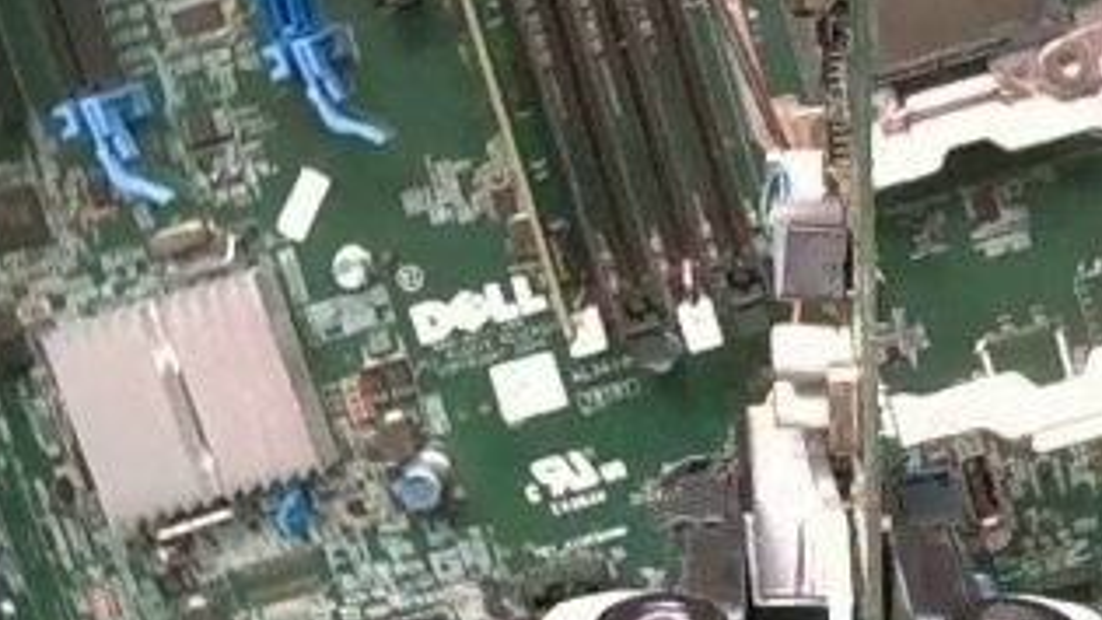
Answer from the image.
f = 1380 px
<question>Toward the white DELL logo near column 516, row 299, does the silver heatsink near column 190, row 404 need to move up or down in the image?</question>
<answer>up</answer>
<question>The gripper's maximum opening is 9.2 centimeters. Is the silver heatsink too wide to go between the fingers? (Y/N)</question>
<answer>N</answer>
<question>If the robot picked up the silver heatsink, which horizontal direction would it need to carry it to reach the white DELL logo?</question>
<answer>right</answer>
